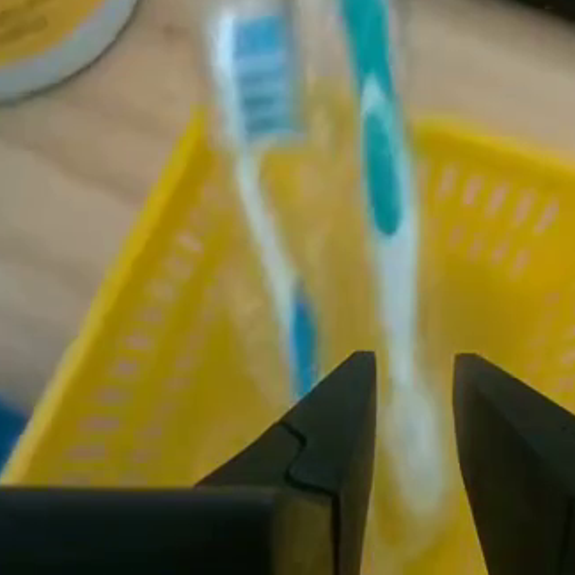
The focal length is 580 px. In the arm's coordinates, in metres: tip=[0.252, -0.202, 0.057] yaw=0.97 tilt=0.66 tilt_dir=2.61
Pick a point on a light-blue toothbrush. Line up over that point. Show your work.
Light-blue toothbrush: at (412, 414)
Where the gripper would land: (420, 390)
Gap right in the picture ~ -0.002 m
Gap up in the picture ~ -0.005 m
Picture right, in the arm's axes = (cos(yaw), sin(yaw)) = (cos(0.97), sin(0.97)) = (0.565, 0.825)
Picture up, in the arm's axes = (-sin(yaw), cos(yaw)) = (-0.825, 0.565)
Move = gap right * picture right + gap up * picture up = -0.002 * (0.565, 0.825) + (-0.005) * (-0.825, 0.565) = (0.003, -0.004) m
New position = tip + move = (0.252, -0.202) + (0.003, -0.004) = (0.255, -0.206) m
Distance to move = sqrt(0.003**2 + (-0.004)**2) = 0.005 m
Lined up before moving (within 0.02 m)? 0.005 < 0.02, so yes
